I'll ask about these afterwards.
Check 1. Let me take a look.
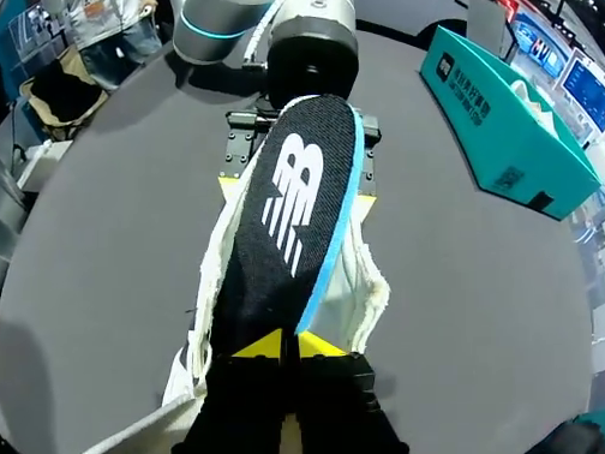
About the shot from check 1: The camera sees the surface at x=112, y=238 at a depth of 20.0 cm.
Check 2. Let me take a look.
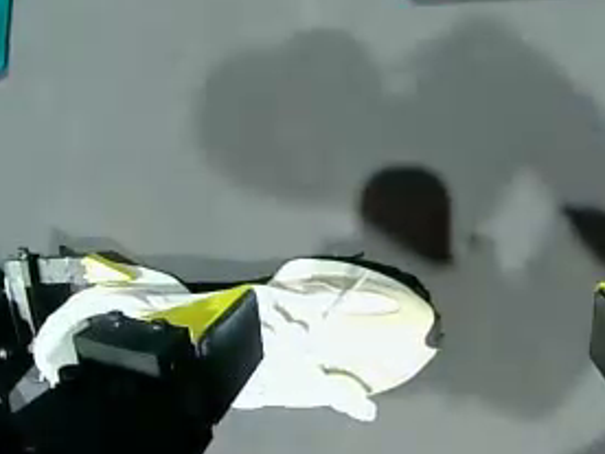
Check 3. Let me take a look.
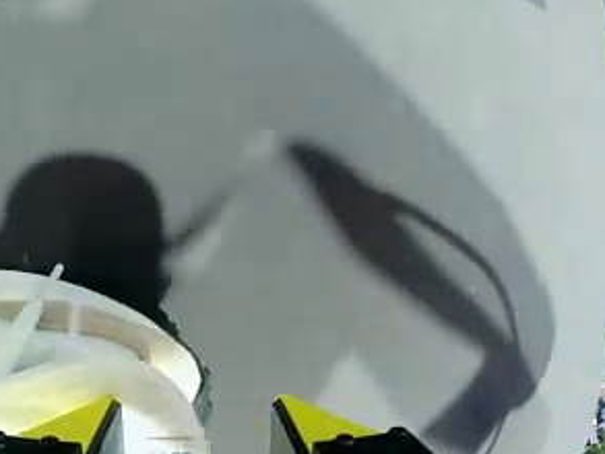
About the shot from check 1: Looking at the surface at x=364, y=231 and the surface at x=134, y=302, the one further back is the surface at x=364, y=231.
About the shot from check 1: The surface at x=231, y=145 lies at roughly 19.5 cm from the camera.
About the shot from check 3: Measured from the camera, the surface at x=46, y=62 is 15.8 cm away.
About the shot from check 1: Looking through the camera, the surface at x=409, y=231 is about 24.7 cm away.
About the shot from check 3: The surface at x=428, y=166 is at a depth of 27.5 cm.
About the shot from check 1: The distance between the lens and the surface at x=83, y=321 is 15.6 cm.
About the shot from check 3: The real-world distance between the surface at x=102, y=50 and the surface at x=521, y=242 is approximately 33.9 cm.
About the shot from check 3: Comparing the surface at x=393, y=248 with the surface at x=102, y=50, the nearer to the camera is the surface at x=102, y=50.
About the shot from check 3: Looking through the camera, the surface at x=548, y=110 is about 36.0 cm away.
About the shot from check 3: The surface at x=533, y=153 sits 34.7 cm from the camera.
